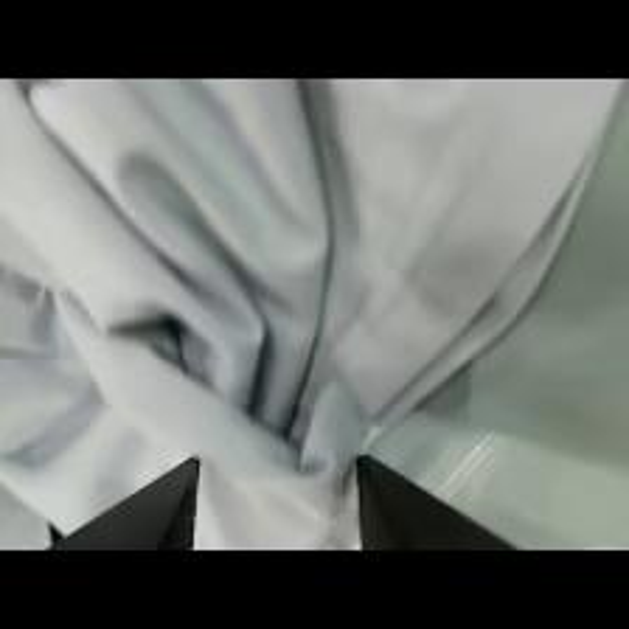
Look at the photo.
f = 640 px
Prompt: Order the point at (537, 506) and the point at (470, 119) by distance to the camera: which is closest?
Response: point at (470, 119)

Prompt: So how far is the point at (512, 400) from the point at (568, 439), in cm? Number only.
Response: 1.4

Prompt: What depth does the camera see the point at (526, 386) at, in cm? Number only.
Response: 14.4

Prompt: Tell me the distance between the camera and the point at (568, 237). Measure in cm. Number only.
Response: 12.2

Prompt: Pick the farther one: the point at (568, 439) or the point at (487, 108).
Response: point at (568, 439)

